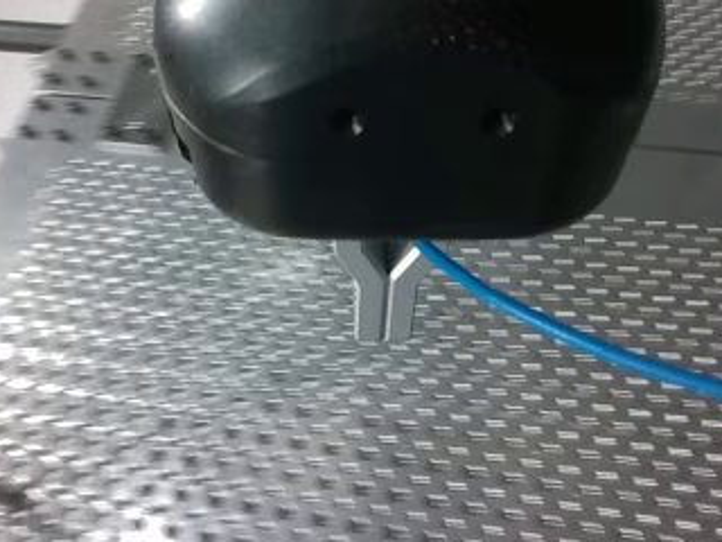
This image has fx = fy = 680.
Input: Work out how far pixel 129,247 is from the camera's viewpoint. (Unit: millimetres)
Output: 478 millimetres from the camera.
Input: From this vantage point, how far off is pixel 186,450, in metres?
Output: Around 0.397 metres.
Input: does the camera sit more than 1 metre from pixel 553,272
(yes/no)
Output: No.
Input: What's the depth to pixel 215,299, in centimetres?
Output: The camera is 45.3 centimetres from pixel 215,299.
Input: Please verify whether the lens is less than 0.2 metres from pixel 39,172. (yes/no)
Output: No.
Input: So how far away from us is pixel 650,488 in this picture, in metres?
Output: Maybe 0.379 metres.
